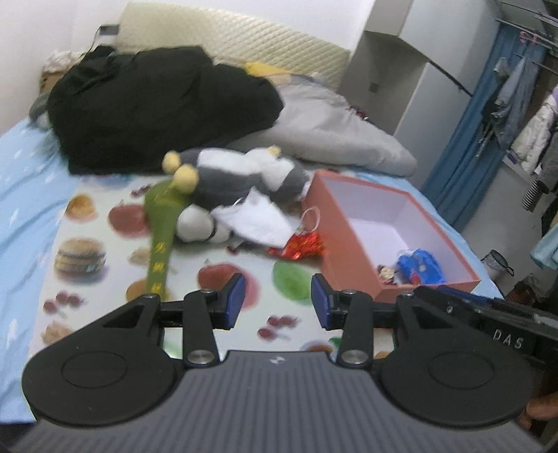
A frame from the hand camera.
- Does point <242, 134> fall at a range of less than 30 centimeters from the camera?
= Nope.
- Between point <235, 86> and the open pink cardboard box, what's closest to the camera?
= open pink cardboard box
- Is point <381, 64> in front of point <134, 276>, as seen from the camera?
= Nope.
